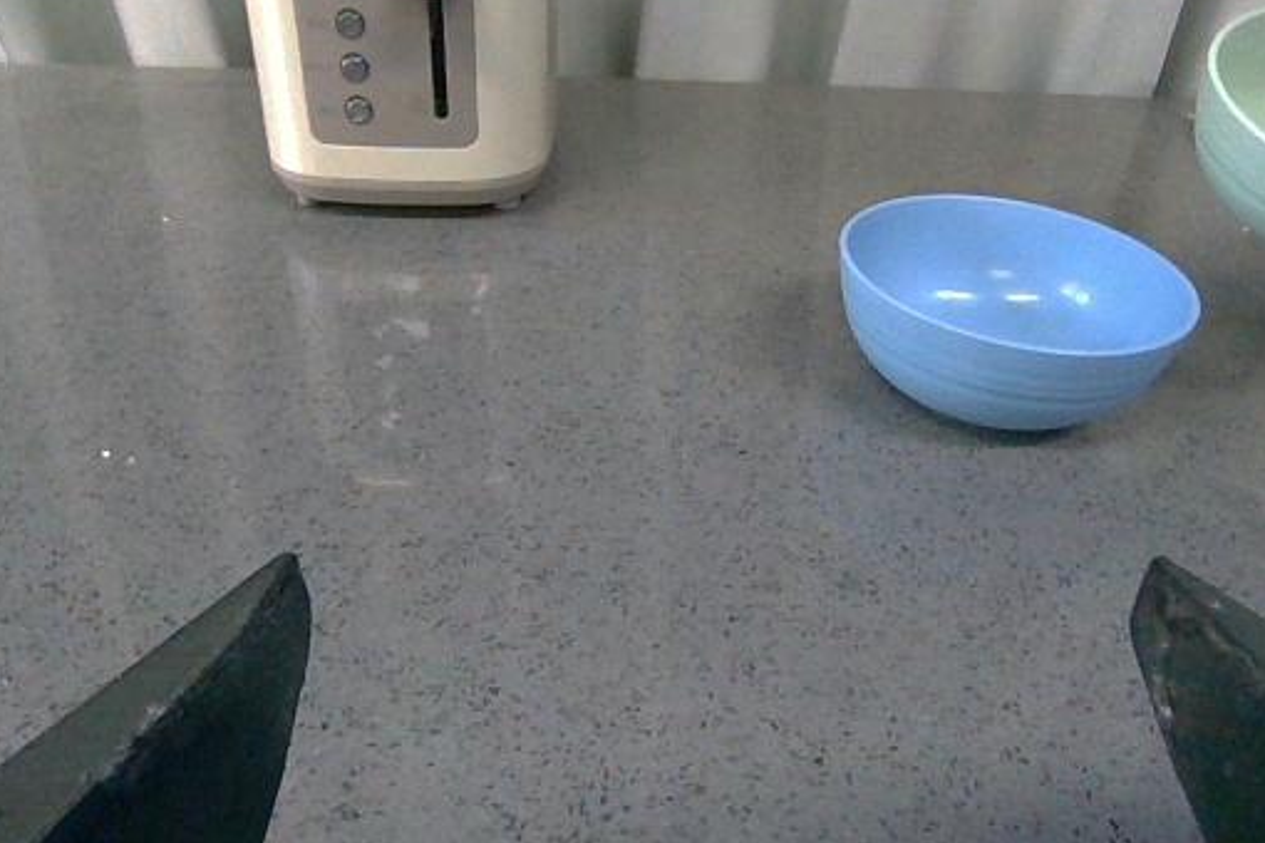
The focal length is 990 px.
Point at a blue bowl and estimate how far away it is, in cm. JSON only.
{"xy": [1008, 313], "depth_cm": 44.0}
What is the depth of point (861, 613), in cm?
30.2
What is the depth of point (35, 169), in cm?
58.9
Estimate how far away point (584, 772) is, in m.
0.251
